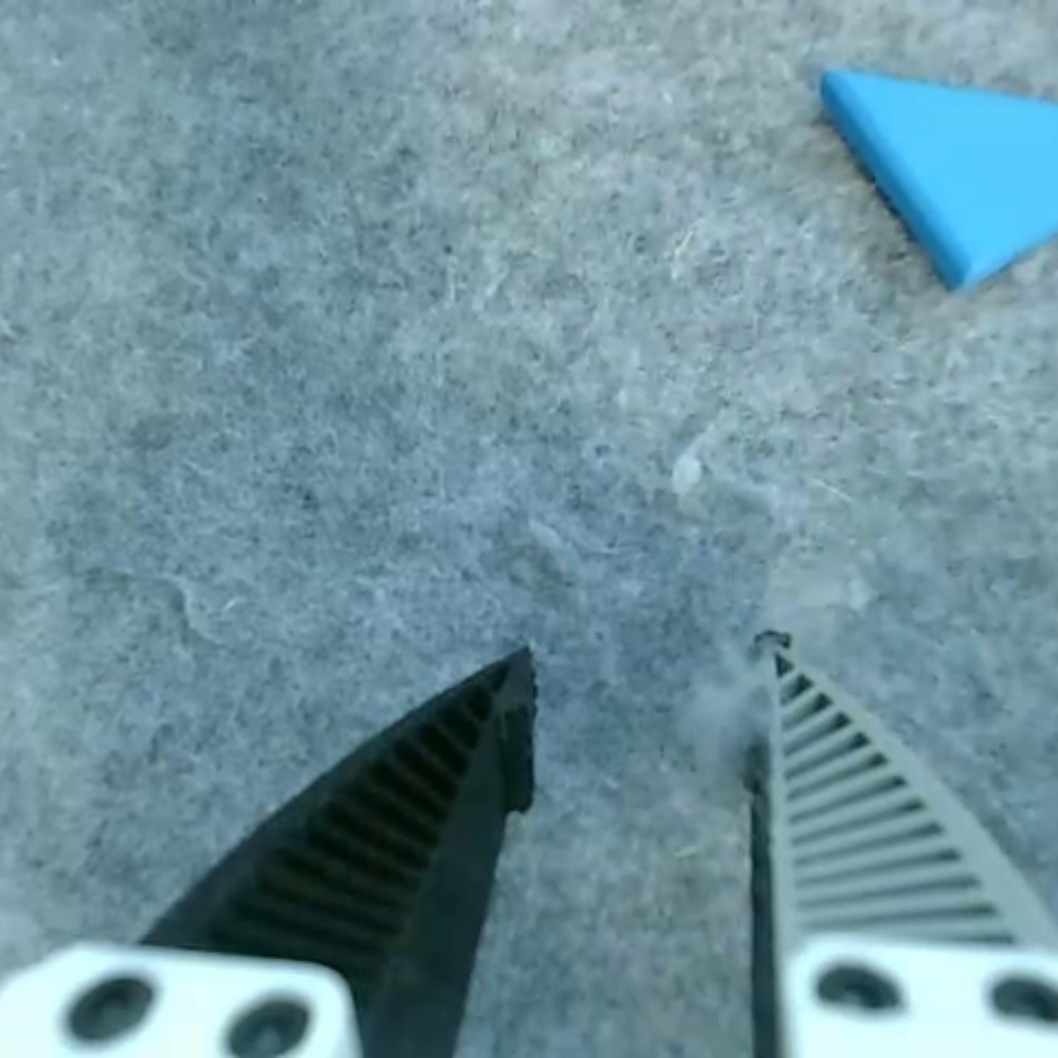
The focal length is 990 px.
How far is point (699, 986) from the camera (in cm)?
13.0
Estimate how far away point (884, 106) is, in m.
0.130
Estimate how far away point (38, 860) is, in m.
0.142
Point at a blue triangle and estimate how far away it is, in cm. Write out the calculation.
Position in the image: (986, 175)
Opposite edges: (985, 274), (1012, 98)
Size in pixels = √((1012 - 985)² + (274 - 98)²) = 178 px
True size ≈ 2.4 cm
Distance = focal length · true size / size in pixels = 990 · 2.4 / 178 = 13.3 cm
